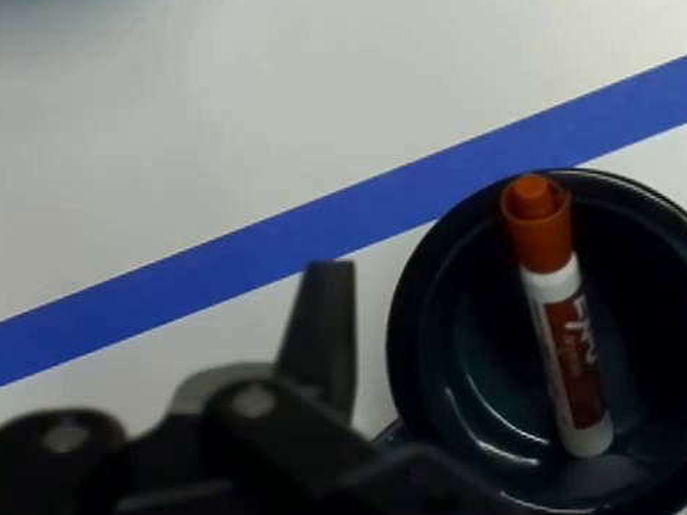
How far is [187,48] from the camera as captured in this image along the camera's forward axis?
16.29 inches

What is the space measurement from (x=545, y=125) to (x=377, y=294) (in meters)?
0.090

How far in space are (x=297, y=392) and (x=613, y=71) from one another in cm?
29.5

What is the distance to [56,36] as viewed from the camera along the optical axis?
42.4 centimetres

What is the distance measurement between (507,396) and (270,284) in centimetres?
10.0

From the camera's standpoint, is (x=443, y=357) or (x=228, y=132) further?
(x=228, y=132)

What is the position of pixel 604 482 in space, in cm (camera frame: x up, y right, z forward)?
(-6.8, 8.0, 32.0)

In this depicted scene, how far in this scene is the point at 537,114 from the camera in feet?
1.272

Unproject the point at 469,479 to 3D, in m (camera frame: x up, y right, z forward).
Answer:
(-0.020, 0.012, 0.097)

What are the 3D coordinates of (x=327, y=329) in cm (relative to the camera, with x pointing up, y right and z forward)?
(-0.9, -0.2, 13.6)

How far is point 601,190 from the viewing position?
29.2cm

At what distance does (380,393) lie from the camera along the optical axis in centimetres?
39.9

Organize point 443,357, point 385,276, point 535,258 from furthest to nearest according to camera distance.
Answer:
1. point 385,276
2. point 443,357
3. point 535,258

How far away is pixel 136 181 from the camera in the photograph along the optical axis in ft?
1.369

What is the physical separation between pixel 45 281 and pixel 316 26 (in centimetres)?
14.5

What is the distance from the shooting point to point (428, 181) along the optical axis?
1.298 ft

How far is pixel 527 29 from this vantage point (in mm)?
389

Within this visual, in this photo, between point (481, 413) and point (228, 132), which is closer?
point (481, 413)

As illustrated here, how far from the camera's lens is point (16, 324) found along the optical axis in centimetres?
42.6

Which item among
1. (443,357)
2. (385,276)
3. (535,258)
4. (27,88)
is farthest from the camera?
(27,88)

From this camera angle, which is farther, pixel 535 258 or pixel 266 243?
pixel 266 243

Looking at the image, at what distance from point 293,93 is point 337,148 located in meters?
0.028

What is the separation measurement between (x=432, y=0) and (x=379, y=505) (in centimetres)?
32.8
